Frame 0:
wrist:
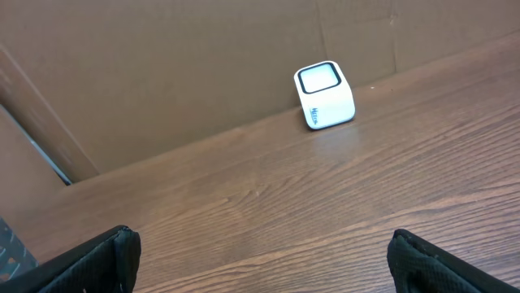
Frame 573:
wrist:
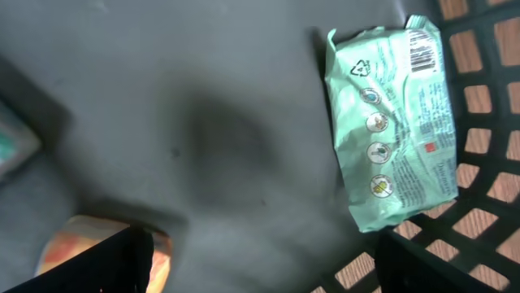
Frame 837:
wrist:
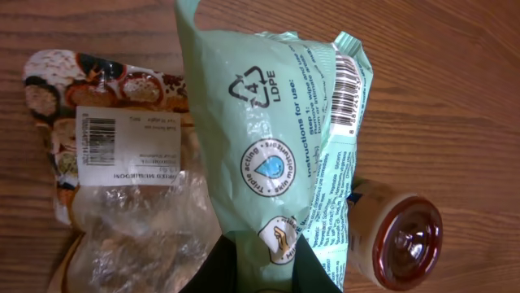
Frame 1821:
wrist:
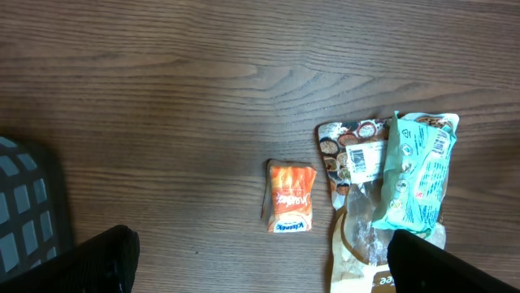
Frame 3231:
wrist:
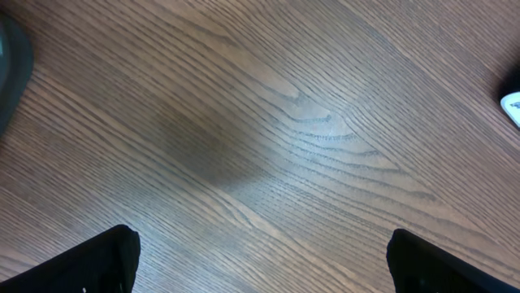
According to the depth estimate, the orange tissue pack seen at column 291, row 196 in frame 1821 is 27 centimeters from the camera.
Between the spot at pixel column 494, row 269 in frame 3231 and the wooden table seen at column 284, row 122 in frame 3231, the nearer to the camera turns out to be the wooden table seen at column 284, row 122 in frame 3231.
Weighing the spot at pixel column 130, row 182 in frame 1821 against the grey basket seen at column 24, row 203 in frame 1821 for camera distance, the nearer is the grey basket seen at column 24, row 203 in frame 1821.
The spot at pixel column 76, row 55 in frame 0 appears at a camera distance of 56 centimeters.
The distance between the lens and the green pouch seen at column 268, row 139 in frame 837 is 7 centimeters.
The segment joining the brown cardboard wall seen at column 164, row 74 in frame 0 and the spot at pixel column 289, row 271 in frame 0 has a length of 49 centimeters.
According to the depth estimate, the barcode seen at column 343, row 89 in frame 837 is 10 centimeters from the camera.
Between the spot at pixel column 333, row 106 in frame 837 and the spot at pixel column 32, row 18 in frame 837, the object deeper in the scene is the spot at pixel column 32, row 18 in frame 837.
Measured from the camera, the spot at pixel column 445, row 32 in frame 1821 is 29 centimeters away.
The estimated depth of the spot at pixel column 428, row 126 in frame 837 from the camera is 29 centimeters.
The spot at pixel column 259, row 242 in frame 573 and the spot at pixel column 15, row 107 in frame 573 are 14 centimeters apart.
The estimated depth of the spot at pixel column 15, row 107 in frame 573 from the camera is 12 centimeters.
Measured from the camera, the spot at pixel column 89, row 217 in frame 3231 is 25 centimeters away.
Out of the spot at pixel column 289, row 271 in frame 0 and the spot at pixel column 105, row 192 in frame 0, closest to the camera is the spot at pixel column 289, row 271 in frame 0.
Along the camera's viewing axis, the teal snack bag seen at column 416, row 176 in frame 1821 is 26 centimeters out.
